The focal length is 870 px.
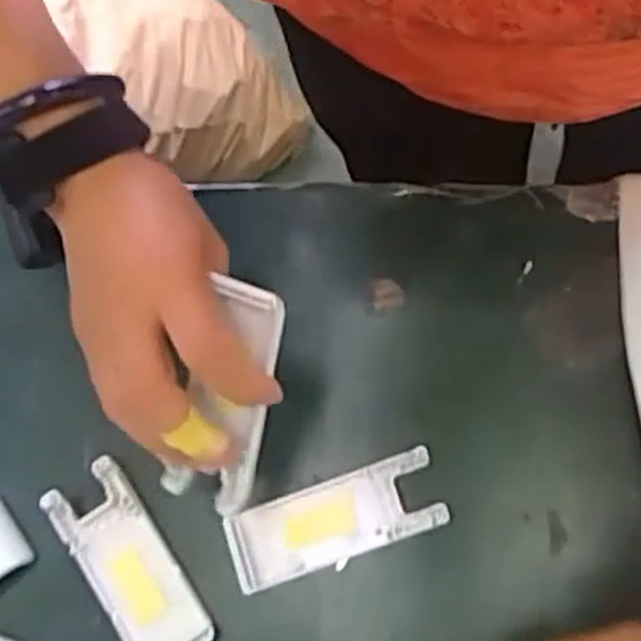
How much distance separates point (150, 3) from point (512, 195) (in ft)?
2.15

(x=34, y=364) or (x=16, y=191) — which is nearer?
(x=16, y=191)

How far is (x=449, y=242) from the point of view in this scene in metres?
0.47

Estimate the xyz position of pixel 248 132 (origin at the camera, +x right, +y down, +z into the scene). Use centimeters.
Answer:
(-9.1, -24.8, 116.1)

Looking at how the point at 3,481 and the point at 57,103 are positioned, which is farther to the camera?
the point at 3,481

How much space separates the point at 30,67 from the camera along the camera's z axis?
39.5cm

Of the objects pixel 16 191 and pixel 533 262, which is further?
pixel 533 262

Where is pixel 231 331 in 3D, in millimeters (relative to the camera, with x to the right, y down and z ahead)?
(-37, 5, 381)

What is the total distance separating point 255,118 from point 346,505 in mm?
822

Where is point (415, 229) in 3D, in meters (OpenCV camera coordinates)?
(0.053, -0.050, 0.476)

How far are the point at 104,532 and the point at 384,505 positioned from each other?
5.58 inches

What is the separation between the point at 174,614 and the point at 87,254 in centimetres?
17.8

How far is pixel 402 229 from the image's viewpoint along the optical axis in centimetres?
47.9

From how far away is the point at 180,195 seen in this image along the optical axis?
40.0cm

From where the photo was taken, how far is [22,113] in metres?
0.39

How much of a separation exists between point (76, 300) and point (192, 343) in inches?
2.61

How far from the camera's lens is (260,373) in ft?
1.25

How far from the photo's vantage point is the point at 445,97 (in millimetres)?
440

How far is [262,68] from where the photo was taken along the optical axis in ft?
3.92

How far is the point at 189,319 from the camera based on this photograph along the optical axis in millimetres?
372
